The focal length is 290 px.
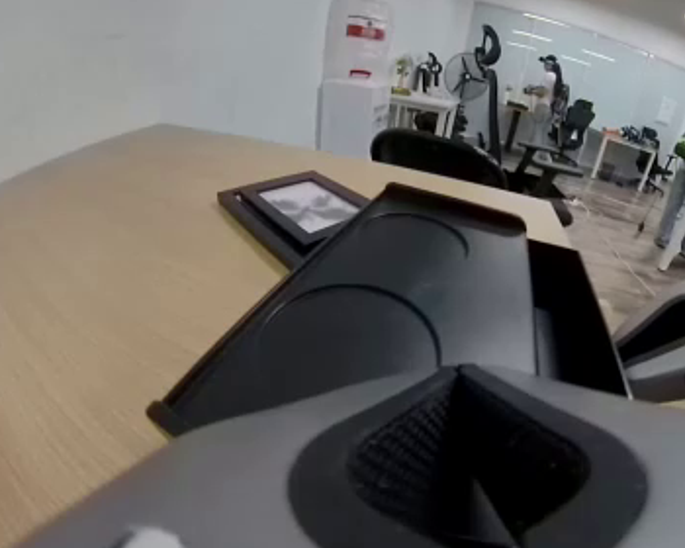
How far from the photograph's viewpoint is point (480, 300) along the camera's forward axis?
0.517 feet

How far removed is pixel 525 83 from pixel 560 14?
1301 mm

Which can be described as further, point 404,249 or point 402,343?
point 404,249

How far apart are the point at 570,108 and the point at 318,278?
5065 mm

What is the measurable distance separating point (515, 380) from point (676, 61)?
6.132m

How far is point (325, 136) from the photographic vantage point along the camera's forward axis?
1.496m

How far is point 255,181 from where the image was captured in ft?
1.478

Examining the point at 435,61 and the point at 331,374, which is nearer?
the point at 331,374

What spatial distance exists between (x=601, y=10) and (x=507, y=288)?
566.8cm

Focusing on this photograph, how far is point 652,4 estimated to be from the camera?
156.1cm

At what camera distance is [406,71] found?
6.943 feet

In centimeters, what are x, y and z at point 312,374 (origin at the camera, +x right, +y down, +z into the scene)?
(-1.4, 4.2, 12.6)

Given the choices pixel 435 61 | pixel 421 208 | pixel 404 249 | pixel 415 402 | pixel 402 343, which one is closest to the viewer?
pixel 415 402

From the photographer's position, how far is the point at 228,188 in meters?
0.426

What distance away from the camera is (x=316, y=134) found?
1.490 m

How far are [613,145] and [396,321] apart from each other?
5299mm

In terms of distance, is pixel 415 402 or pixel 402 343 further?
pixel 402 343

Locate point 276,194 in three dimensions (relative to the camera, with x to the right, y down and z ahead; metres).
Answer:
(-0.085, -0.097, 0.374)

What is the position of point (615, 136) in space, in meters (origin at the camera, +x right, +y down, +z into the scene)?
(3.881, -1.993, 2.724)

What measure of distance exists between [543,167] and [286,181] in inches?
43.52

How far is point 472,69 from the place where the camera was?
3579mm

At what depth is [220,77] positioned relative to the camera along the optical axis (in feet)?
2.807

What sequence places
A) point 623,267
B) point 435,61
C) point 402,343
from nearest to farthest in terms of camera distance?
point 402,343
point 623,267
point 435,61
